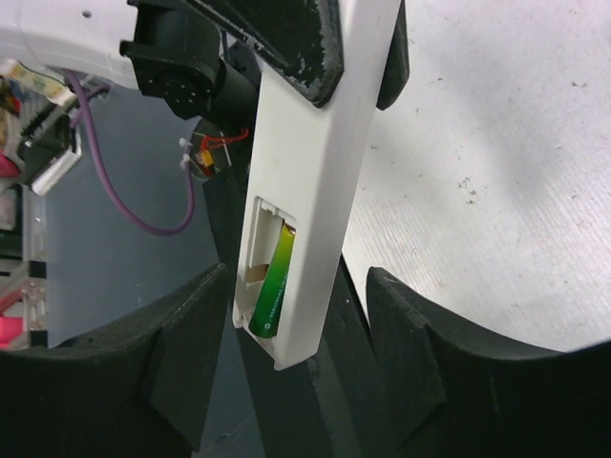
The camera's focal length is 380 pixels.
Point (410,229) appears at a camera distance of 31.0 cm.
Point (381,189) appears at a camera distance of 33.1 cm.
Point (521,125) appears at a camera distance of 28.0 cm.
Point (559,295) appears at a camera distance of 24.5 cm.
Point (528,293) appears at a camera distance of 25.5 cm.
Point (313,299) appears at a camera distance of 13.4 cm.
